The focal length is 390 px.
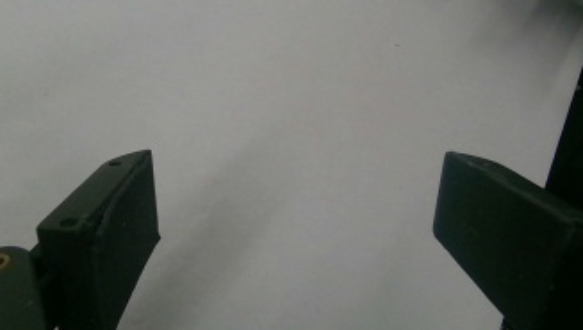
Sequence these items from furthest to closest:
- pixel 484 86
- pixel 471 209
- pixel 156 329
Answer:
pixel 484 86, pixel 156 329, pixel 471 209

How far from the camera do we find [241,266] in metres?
0.148

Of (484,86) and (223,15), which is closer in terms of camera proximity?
(223,15)

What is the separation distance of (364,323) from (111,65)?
0.154 meters

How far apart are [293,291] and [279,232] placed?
0.024 m

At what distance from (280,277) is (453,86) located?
163 mm

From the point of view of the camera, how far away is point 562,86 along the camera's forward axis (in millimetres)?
280

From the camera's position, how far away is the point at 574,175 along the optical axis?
0.783ft

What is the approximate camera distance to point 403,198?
0.191m

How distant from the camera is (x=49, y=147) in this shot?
14.1 centimetres

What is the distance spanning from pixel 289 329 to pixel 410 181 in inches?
3.77

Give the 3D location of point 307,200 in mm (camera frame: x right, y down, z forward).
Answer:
(7, 16, 171)

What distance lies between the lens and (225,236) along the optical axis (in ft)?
0.495

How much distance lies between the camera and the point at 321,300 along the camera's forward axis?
15.4 centimetres

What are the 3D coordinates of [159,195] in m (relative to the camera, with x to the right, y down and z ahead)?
(-0.052, 0.012, 0.148)

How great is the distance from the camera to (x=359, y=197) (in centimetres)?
18.2

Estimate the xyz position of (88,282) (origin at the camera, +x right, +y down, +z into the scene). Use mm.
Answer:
(-36, 21, 66)

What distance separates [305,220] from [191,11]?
0.399ft

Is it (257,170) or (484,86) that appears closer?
(257,170)

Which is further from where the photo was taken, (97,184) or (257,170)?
(257,170)

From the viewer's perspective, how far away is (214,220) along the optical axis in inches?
5.99

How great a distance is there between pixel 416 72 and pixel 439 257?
11.1 cm

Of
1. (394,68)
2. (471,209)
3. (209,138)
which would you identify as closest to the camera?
(471,209)
